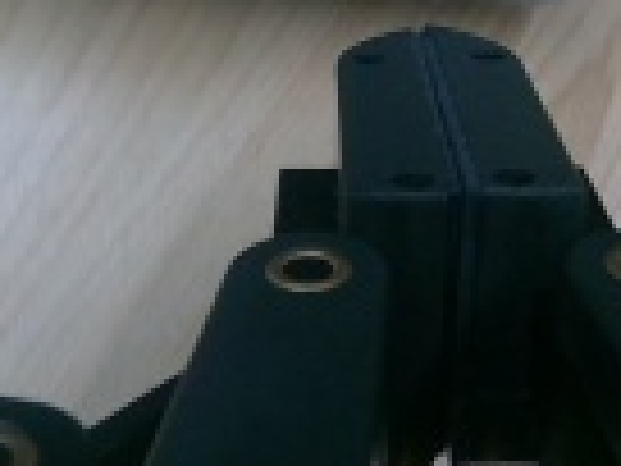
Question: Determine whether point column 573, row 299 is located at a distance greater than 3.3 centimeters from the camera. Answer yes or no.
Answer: Yes

